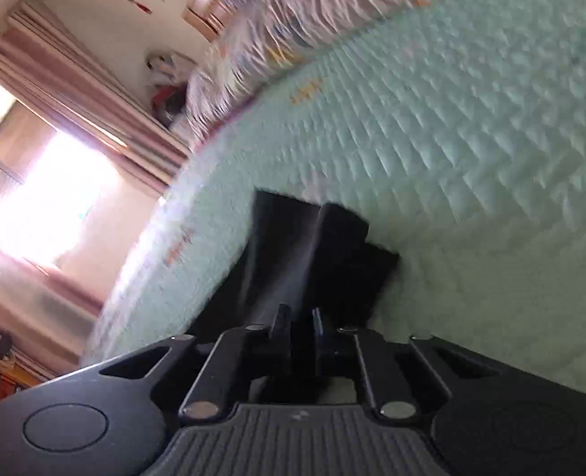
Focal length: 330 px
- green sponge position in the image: Not in the image
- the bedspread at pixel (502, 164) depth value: 0.15 metres
